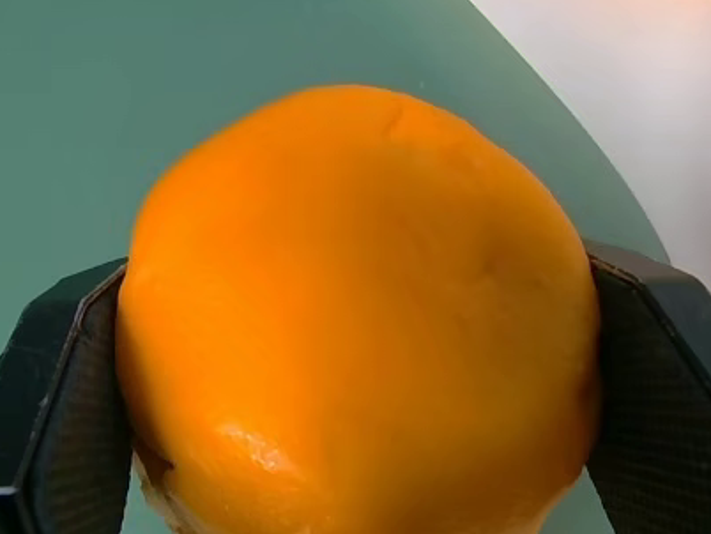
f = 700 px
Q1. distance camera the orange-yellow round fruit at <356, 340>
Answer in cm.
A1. 7.0 centimeters.

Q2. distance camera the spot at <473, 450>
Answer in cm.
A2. 7.0 centimeters.

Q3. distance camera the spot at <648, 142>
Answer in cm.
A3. 17.0 centimeters.

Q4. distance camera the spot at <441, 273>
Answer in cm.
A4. 7.5 centimeters.

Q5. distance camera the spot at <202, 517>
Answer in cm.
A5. 7.2 centimeters.

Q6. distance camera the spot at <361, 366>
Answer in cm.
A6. 6.9 centimeters.

